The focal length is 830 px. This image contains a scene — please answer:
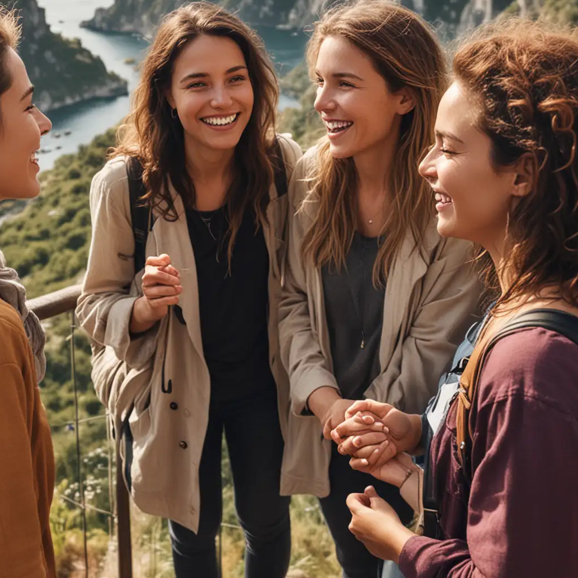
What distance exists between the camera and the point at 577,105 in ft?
4.29

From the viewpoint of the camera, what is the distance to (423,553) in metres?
1.43

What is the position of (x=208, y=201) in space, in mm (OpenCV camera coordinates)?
(-225, -244, 2299)

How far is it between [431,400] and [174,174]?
39.2 inches

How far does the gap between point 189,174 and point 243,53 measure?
14.6 inches

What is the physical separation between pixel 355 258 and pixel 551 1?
57.2 meters

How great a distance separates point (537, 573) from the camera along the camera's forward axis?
1.23 metres

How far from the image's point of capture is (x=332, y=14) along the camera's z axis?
2170 mm

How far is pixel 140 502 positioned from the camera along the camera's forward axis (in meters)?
2.32

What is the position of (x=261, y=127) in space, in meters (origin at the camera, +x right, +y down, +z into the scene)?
(-0.08, -0.46, 2.32)

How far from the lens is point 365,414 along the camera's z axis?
1852 millimetres

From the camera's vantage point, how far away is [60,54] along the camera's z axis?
69.1 m

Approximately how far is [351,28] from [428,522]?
121 cm

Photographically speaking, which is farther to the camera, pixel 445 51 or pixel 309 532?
pixel 309 532

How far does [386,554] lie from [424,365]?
60 centimetres

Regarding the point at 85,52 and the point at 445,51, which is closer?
the point at 445,51

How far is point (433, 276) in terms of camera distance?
2.12 meters

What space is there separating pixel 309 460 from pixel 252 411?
215mm

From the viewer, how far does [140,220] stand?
2246 mm

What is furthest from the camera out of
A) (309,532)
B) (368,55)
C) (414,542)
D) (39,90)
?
(39,90)

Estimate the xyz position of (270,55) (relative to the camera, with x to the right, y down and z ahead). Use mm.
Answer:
(-54, -690, 2410)

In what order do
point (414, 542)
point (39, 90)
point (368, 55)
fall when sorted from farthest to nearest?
point (39, 90) > point (368, 55) > point (414, 542)
